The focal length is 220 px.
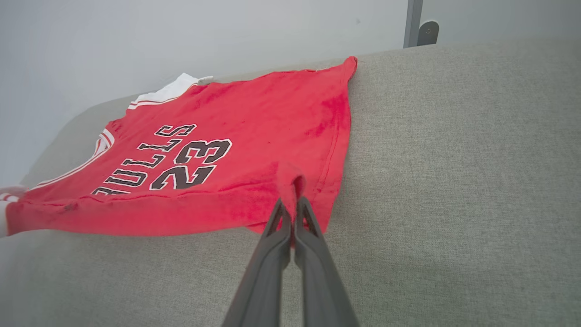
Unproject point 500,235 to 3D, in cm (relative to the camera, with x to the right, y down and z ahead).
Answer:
(16.0, 5.5, 16.3)

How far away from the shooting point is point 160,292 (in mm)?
220

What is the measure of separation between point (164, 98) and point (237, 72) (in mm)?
310

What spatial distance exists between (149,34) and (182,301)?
709 millimetres

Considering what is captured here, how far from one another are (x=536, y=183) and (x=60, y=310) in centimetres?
51.4

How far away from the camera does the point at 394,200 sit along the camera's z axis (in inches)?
7.76

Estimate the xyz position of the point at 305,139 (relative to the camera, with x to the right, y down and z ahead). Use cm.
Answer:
(1.7, -2.5, 24.2)

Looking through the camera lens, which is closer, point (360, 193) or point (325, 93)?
point (360, 193)

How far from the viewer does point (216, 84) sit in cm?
37.8

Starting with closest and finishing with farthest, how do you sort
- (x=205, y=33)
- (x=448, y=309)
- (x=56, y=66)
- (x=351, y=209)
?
(x=448, y=309), (x=351, y=209), (x=205, y=33), (x=56, y=66)

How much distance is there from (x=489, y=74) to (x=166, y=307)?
1.404 feet

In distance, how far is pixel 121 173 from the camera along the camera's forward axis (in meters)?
0.29

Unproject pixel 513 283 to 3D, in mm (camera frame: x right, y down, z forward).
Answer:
(156, 84, 148)

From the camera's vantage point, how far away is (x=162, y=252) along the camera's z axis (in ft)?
0.79

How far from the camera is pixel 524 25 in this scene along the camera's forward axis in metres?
0.49

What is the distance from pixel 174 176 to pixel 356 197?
20.1 cm

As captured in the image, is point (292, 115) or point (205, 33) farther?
point (205, 33)

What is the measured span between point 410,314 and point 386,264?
3.5 cm

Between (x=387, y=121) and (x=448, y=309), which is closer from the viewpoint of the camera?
(x=448, y=309)

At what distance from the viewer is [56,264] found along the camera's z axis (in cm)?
28.6

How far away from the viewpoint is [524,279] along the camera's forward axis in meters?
0.15

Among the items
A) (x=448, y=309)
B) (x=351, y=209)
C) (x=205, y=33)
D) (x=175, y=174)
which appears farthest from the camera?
(x=205, y=33)

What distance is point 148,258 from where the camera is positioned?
0.24 m
